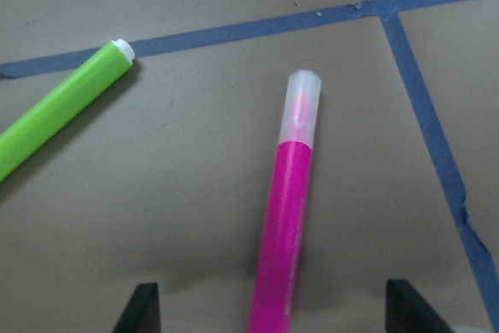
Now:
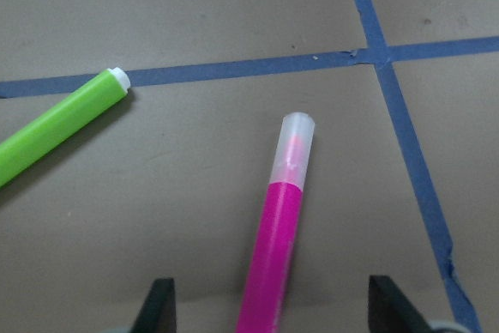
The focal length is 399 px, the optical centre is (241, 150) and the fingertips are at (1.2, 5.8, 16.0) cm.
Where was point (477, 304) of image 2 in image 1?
[492, 249]
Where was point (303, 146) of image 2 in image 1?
[310, 104]
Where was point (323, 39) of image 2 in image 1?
out of view
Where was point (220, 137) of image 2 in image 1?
[227, 102]
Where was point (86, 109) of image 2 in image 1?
[93, 83]
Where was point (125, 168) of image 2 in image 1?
[136, 139]
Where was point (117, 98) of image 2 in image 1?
[122, 70]
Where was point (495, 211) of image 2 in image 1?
out of view
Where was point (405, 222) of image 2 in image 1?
[417, 175]
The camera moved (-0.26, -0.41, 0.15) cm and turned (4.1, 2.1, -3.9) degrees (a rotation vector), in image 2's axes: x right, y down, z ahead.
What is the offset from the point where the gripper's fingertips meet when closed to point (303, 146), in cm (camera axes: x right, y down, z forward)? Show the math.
Same point in image 1: (310, 104)
Lens distortion: small
Without the rotation = (310, 104) rotated by (-4.1, -2.1, 3.9) degrees = (297, 137)
Disparity in y = 137 - 146 = -9 px, too small to triangulate
Depth by eye ~ 18.0 cm
Right of the camera = (x - centre x) * depth / focal length = (303 - 241) * 18.0 / 399 = 2.8 cm
Down from the camera = (y - centre y) * depth / focal length = (146 - 150) * 18.0 / 399 = -0.2 cm
From the fingertips = (right, down, depth) - fingertips = (2.8, -0.2, 18.0) - (1.2, 5.8, 16.0) = (1.6, -6.0, 2.0) cm
Would closing now pinch that exact spot? no
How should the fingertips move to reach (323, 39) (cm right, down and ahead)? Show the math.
Same point in image 1: out of view, so can't triangulate
Depth by eye ~ 21.8 cm
Right of the camera = (x - centre x) * depth / focal length = (323 - 241) * 21.8 / 399 = 4.5 cm
Down from the camera = (y - centre y) * depth / focal length = (39 - 150) * 21.8 / 399 = -6.1 cm
From the fingertips = (right, down, depth) - fingertips = (4.5, -6.1, 21.8) - (1.2, 5.8, 16.0) = (3.3, -11.9, 5.8) cm
Would closing now pinch that exact spot? no
